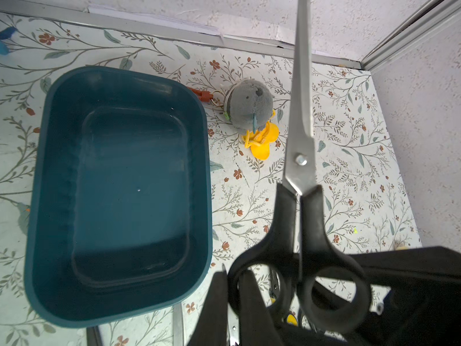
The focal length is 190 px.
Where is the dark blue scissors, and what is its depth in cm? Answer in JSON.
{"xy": [317, 260], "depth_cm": 8.9}
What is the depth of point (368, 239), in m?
0.412
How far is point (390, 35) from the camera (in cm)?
48.7
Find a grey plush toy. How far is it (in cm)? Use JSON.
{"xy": [248, 102], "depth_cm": 28.4}
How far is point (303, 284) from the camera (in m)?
0.091
